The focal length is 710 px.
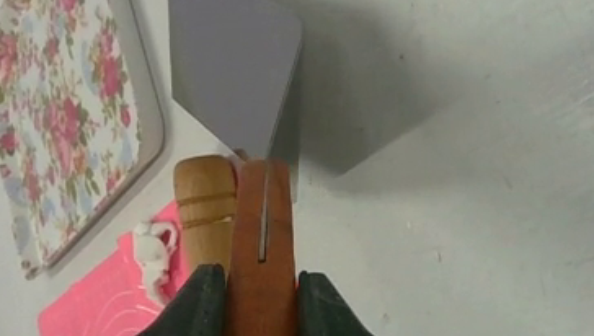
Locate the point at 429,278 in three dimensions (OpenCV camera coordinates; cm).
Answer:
(4.6, 3.8, 24.5)

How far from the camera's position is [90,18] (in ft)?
1.51

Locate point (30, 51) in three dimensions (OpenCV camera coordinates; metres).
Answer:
(-0.215, -0.094, 0.567)

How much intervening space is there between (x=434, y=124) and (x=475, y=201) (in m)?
0.03

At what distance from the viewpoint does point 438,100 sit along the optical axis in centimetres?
23.5

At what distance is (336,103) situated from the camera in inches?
10.85

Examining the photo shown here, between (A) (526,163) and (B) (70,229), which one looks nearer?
(A) (526,163)

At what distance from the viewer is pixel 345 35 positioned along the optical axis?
0.27 m

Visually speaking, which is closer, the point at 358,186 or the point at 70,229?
the point at 358,186

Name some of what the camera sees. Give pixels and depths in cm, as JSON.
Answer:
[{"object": "metal spatula", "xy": [234, 57], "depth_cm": 31.7}]

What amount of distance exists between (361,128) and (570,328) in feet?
0.34

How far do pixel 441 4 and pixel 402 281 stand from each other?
0.10 meters

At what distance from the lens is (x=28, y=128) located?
593mm

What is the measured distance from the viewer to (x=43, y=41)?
0.54m

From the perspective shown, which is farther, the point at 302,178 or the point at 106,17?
the point at 106,17

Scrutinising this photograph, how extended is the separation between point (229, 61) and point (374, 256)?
11.5 cm

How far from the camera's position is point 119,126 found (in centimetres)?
43.9

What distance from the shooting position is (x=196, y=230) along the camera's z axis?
0.32 m
